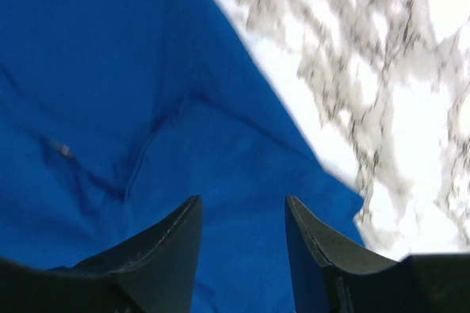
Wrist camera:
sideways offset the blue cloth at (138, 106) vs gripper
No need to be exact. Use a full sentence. Measured sideways from the fingers, the position of the blue cloth is 6 cm to the left.
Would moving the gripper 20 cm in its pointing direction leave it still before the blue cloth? no
